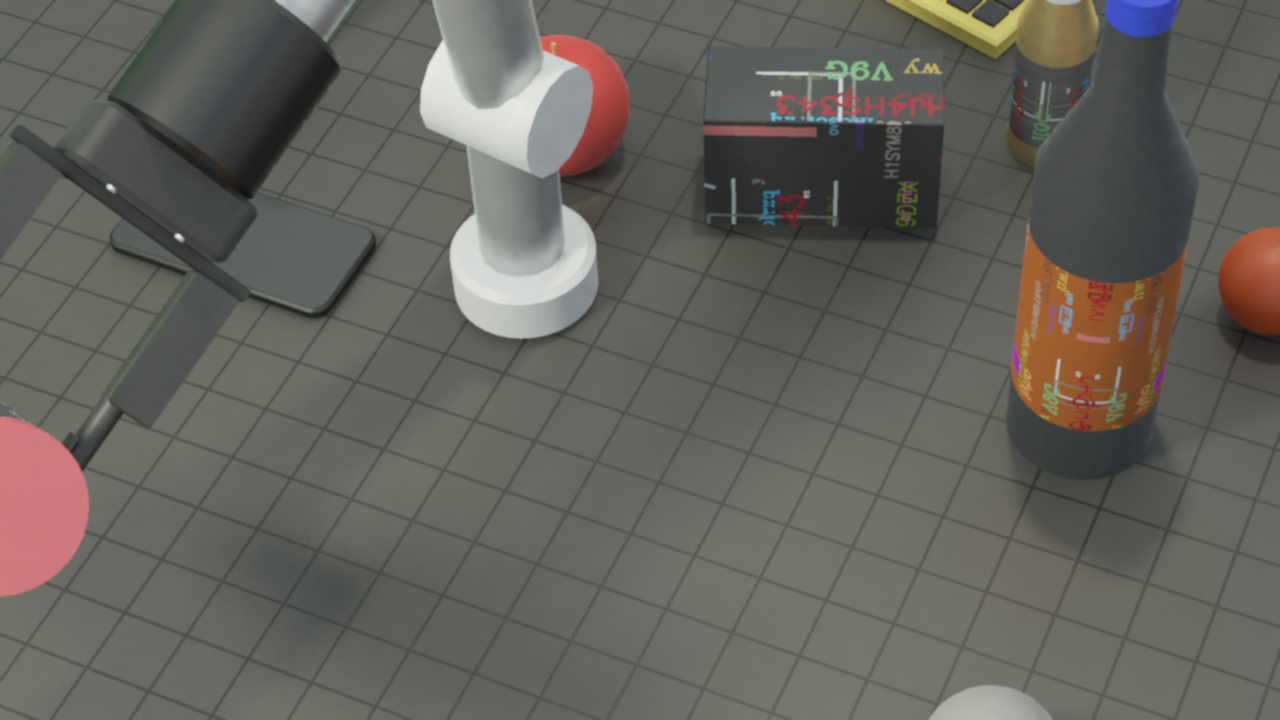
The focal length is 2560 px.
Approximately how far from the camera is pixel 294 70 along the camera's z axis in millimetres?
1025

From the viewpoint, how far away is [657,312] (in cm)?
139.6

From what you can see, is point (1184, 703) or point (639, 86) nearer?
point (1184, 703)

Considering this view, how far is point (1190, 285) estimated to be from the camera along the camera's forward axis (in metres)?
1.394

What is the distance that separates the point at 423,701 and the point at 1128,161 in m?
0.421

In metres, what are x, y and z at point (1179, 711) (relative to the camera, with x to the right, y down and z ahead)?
(0.257, 0.167, 1.220)

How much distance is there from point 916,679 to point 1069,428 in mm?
152

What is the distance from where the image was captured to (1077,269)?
47.12 inches

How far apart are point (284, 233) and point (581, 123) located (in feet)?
0.704

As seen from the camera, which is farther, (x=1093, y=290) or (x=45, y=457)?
(x=1093, y=290)

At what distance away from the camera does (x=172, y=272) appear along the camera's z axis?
142.8cm

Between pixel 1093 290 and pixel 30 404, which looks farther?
pixel 30 404

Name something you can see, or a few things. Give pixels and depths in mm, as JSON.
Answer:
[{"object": "bottle", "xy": [1103, 259], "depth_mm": 1186}]

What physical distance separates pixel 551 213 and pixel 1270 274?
0.375 meters

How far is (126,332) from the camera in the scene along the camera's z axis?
55.14 inches

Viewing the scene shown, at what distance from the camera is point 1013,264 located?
140.9 cm

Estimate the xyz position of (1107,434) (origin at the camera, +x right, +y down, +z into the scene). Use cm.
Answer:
(23.4, 3.7, 128.4)

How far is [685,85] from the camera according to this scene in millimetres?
1510
